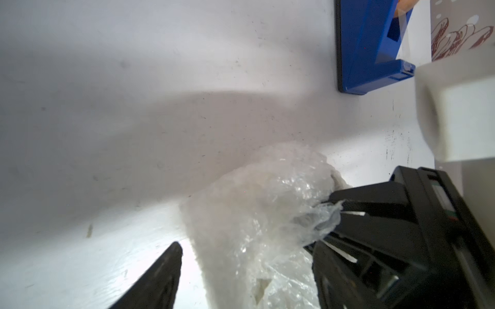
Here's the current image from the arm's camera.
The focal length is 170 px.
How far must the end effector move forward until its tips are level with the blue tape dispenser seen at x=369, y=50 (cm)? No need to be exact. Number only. 17
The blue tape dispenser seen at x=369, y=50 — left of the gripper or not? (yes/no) No
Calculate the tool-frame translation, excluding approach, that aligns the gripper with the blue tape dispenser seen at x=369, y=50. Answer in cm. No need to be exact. right: 15, up: 10
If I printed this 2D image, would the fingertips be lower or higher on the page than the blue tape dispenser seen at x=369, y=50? Lower
